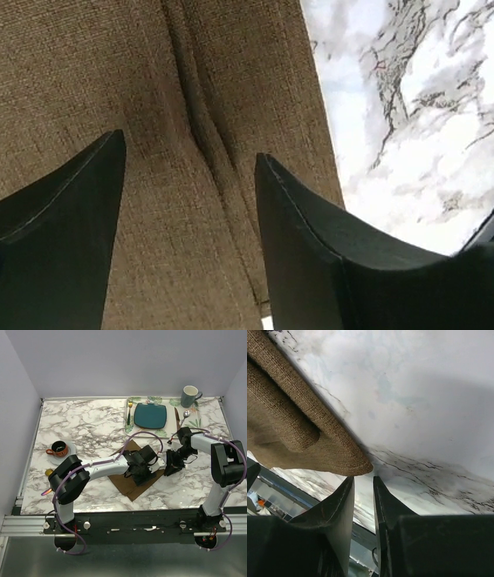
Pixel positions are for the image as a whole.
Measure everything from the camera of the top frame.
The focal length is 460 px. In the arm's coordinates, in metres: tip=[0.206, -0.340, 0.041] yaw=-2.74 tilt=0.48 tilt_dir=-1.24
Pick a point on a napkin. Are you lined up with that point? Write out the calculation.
Napkin: pixel (189, 89)
Spot straight below the gripper: (184, 138)
Error right in the image ≈ 0.002 m
Error up in the image ≈ 0.019 m
Image right, in the arm's axes = (cos(yaw), sin(yaw)) = (cos(-2.74), sin(-2.74)) = (-0.920, -0.391)
Image up, in the arm's axes = (-sin(yaw), cos(yaw)) = (0.391, -0.920)
Move = error right · image right + error up · image up = 0.002 · (-0.920, -0.391) + 0.019 · (0.391, -0.920) = (0.006, -0.018) m
New position = tip + move = (0.206, -0.340) + (0.006, -0.018) = (0.212, -0.358) m
Distance to move = √(0.006² + (-0.018)²) = 0.019 m
Lined up (within 0.02 m)? 0.019 < 0.02, so yes
